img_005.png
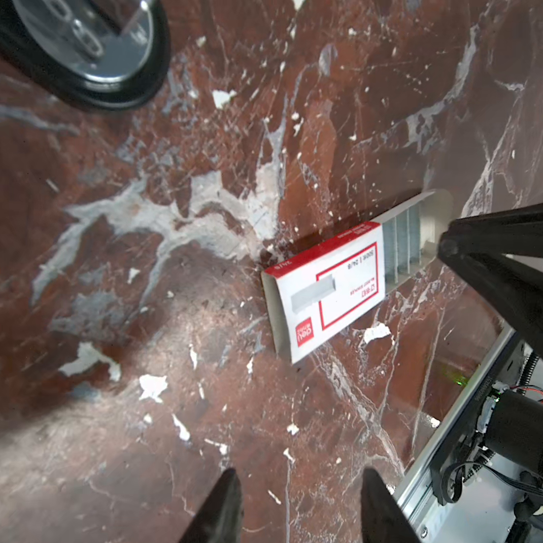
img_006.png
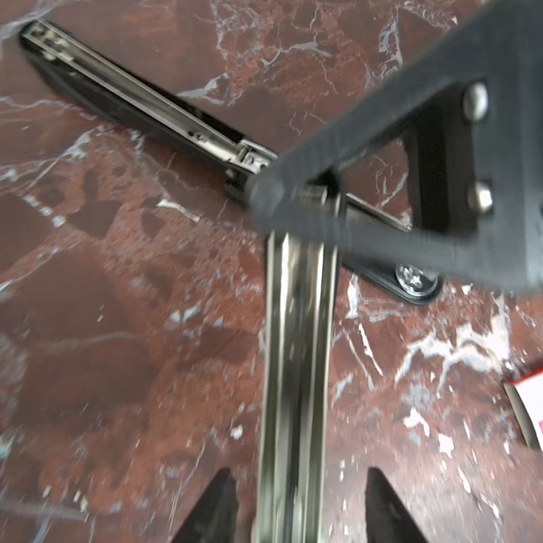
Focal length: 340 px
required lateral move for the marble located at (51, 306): left
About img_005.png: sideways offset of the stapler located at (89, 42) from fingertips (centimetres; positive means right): -4.8
